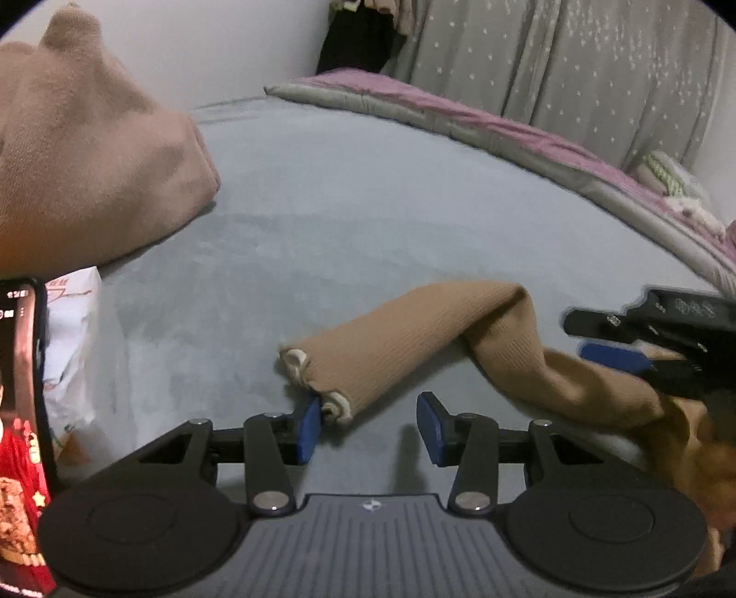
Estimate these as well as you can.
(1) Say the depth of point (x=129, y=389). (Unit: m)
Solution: 0.148m from the camera.
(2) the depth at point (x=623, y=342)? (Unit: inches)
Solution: Point (x=623, y=342) sits about 5.7in away.
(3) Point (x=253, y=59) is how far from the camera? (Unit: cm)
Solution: That's 132.1cm.
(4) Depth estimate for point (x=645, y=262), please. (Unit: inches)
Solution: I'd estimate 19.7in.
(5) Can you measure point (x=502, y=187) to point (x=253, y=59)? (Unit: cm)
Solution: It comes to 157.7cm.
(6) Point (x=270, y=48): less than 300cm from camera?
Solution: Yes.
